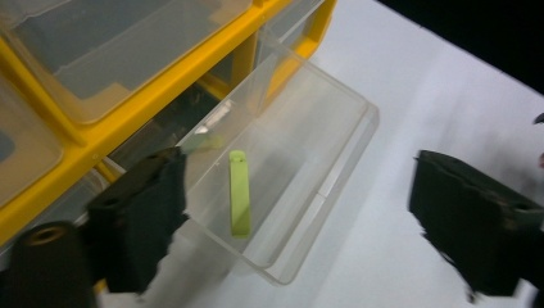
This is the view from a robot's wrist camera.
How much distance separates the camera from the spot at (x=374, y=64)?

0.340m

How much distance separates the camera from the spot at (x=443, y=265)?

0.240m

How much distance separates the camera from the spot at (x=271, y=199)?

0.237m

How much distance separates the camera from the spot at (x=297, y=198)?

0.242m

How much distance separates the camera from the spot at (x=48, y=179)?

0.101m

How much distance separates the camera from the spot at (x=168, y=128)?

0.239m

